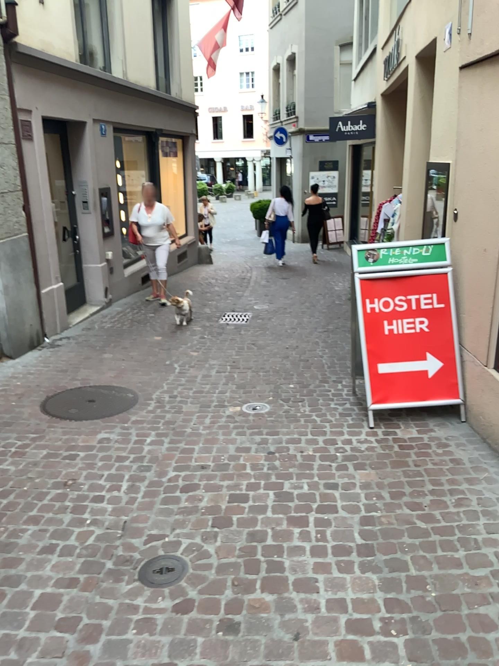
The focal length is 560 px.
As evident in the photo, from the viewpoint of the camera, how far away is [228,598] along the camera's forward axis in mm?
2141

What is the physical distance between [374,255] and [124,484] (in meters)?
2.14

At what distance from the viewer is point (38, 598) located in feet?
7.18

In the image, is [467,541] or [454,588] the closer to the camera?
[454,588]

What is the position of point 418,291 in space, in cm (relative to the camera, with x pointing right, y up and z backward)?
(113, 23, -369)

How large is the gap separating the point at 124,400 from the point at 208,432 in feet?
2.94

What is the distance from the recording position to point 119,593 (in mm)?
2205

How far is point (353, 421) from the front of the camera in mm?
3762

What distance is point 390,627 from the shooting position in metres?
1.96

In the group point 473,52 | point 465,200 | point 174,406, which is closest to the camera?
point 473,52

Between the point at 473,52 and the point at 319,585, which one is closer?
the point at 319,585

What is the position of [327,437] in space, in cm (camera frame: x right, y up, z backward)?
(50, -70, -351)

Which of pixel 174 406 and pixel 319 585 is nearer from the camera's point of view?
pixel 319 585

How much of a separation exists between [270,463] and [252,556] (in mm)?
852

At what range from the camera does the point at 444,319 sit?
368 centimetres

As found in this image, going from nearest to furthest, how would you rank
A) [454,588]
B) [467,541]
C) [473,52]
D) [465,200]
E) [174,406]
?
1. [454,588]
2. [467,541]
3. [473,52]
4. [465,200]
5. [174,406]

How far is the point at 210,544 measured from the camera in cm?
248

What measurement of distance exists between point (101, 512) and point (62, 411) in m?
1.46

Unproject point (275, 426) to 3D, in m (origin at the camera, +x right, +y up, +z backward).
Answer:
(0.18, -0.67, -3.71)

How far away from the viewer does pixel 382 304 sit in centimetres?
370

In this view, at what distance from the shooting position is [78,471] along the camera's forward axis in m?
3.18

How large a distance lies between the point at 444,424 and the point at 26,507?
2.54 m

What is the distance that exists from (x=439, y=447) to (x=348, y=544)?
1.11 m
